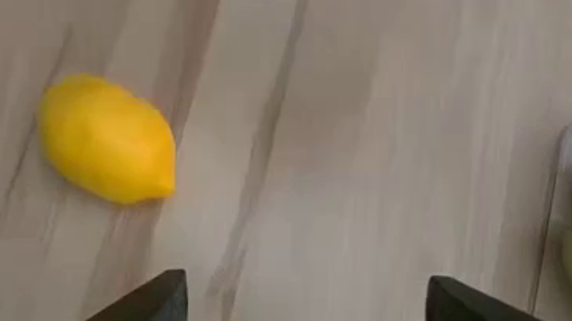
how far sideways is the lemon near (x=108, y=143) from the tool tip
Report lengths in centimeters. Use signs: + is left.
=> +7.7
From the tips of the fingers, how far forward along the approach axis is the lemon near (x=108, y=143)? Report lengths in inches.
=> 4.5
